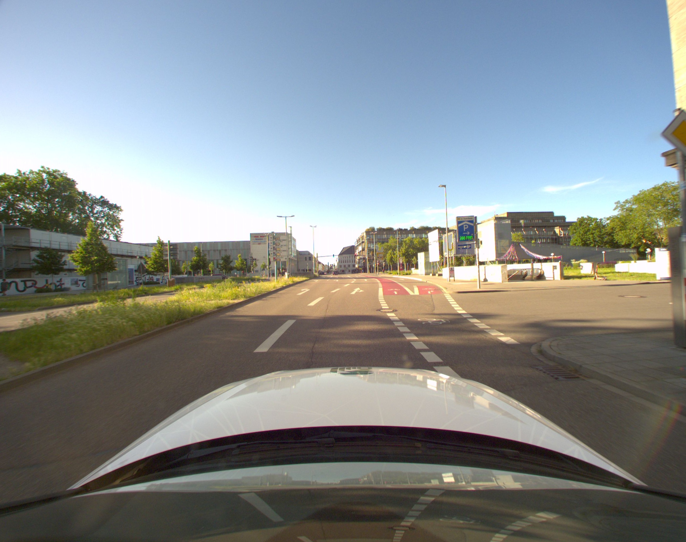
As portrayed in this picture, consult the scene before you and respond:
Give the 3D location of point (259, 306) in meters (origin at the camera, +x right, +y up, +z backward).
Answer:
(-3.69, -1.54, -10.72)

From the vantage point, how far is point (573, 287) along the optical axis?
14.2 m

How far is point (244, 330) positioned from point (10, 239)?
52004mm

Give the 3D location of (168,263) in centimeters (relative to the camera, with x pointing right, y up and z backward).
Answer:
(-1953, 60, -2797)

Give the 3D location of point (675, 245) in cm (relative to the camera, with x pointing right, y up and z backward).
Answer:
(515, 37, -403)

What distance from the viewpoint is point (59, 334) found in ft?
17.3

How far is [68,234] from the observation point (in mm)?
48555

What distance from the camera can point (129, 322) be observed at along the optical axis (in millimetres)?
5899

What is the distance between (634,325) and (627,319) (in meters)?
0.84

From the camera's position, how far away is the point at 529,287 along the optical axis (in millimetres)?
14714

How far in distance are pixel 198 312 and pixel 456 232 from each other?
44.9 ft

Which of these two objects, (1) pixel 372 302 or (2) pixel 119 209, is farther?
(2) pixel 119 209

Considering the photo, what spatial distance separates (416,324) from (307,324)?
2.98 metres

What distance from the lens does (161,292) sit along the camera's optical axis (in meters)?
24.8

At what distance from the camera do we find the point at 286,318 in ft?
26.4

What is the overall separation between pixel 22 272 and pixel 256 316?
49.0m

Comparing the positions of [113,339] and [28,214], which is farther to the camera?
[28,214]

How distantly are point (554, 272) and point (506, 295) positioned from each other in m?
13.7

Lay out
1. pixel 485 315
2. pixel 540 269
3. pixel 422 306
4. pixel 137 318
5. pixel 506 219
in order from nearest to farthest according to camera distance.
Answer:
pixel 137 318
pixel 485 315
pixel 422 306
pixel 540 269
pixel 506 219

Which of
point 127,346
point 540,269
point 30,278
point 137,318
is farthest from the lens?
point 30,278

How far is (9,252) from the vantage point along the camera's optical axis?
114 ft

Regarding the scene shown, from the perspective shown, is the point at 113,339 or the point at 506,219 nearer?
the point at 113,339

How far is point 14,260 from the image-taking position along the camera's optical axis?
34.9 m
